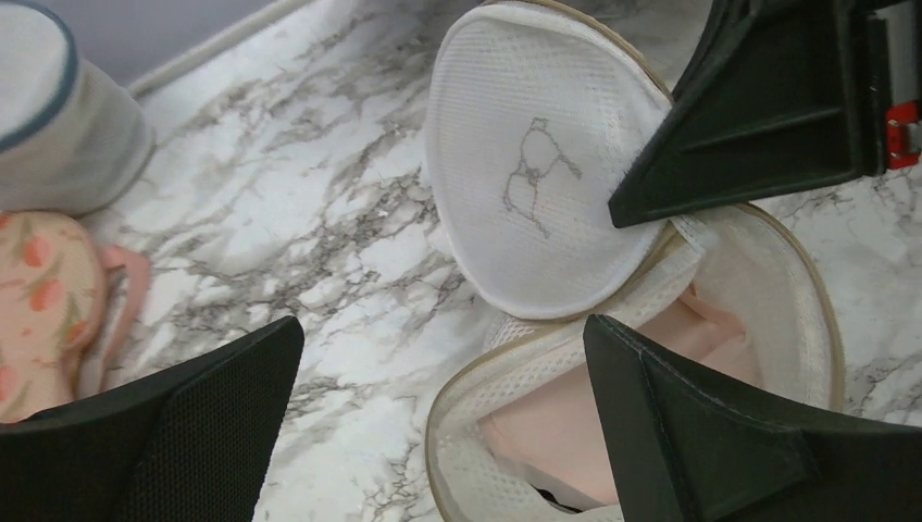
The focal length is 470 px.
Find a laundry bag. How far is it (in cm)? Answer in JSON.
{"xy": [551, 97], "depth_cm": 20.4}
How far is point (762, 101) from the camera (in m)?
0.162
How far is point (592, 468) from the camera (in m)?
0.259
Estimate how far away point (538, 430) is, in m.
0.255
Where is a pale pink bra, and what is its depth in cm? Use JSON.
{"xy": [543, 432], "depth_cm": 25.6}
